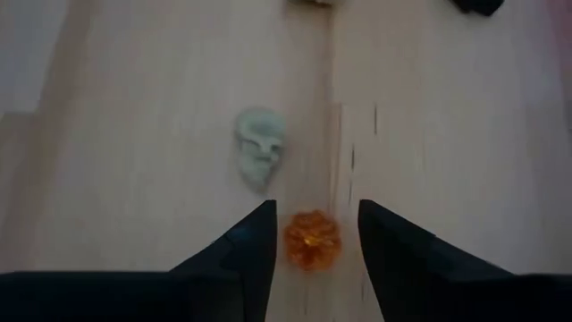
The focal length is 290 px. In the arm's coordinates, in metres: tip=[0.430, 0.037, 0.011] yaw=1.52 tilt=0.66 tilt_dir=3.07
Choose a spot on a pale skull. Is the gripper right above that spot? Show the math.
Pale skull: at (261, 126)
Where the gripper would land: (314, 215)
Error right in the image ≈ -0.023 m
Error up in the image ≈ 0.040 m
Image right, in the arm's axes = (cos(yaw), sin(yaw)) = (cos(1.52), sin(1.52)) = (0.051, 0.999)
Image up, in the arm's axes = (-sin(yaw), cos(yaw)) = (-0.999, 0.051)
Move = error right × image right + error up × image up = -0.023 × (0.051, 0.999) + 0.040 × (-0.999, 0.051) = (-0.041, -0.021) m
Goal = tip + move = (0.430, 0.037) + (-0.041, -0.021) = (0.389, 0.016) m
Distance to move = √((-0.041)² + (-0.021)²) = 0.046 m
Lined up (within 0.02 m)? 0.046 ≥ 0.02, so no
